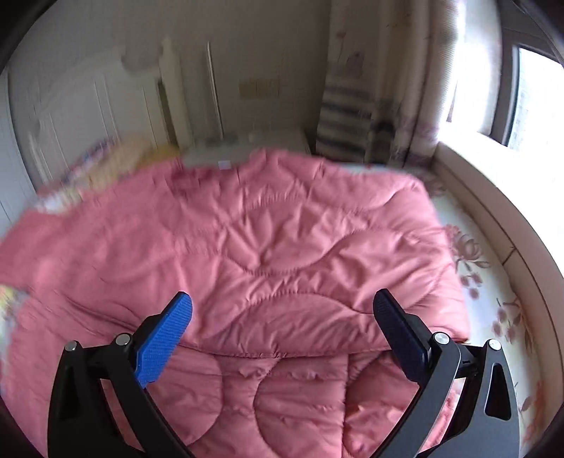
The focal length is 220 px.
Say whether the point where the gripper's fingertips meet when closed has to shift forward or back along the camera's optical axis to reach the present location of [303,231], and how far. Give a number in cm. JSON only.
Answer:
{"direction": "forward", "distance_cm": 5.8}

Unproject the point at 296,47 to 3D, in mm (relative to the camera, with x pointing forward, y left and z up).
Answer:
(687, -52, 807)

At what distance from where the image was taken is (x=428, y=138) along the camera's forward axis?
28.6 centimetres

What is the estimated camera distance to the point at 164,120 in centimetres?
85.4

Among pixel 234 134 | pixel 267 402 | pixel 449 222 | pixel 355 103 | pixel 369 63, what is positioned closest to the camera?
pixel 267 402

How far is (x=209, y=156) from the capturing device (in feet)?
2.607

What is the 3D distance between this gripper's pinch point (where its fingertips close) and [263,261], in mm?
45

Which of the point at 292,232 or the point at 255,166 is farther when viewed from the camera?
the point at 255,166

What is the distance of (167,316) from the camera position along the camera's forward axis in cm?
7.7

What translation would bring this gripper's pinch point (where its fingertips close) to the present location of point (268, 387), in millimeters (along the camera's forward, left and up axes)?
(-30, 10, -52)

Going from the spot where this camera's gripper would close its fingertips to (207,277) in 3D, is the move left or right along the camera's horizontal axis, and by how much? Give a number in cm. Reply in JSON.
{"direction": "left", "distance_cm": 6.3}

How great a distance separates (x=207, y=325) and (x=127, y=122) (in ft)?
4.048

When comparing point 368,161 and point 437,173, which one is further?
point 368,161

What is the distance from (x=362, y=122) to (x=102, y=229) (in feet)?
2.342

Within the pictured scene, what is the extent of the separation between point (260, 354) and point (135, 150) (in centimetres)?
114.7

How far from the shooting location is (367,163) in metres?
0.570

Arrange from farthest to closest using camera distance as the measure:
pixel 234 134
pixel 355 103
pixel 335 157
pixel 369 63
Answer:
pixel 234 134 → pixel 335 157 → pixel 355 103 → pixel 369 63

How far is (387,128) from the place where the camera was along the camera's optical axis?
0.473m

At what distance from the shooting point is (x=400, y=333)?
0.235 feet

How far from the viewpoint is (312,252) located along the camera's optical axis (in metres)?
0.168

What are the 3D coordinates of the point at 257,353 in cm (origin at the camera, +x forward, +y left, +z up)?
(11.3, 1.6, -7.2)

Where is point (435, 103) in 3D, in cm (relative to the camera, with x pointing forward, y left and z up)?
(23.9, -24.4, 20.9)

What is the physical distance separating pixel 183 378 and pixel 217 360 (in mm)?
28

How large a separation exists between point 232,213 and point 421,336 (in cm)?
20.1

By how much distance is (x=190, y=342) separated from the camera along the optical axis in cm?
11.8

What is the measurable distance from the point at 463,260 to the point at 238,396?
24.9cm

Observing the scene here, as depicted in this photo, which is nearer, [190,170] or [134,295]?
[134,295]
